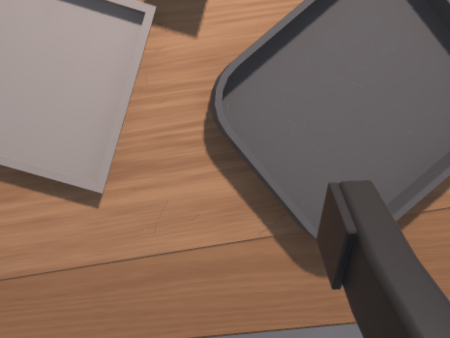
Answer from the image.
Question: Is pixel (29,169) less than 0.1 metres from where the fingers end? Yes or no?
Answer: No.

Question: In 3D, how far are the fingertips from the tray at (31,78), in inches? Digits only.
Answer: 8.0

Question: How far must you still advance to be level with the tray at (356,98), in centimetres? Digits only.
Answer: 17.8

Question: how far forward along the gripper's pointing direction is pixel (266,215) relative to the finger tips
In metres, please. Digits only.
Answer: 0.138

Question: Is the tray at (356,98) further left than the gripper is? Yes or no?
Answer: No.

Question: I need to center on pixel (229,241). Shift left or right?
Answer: right

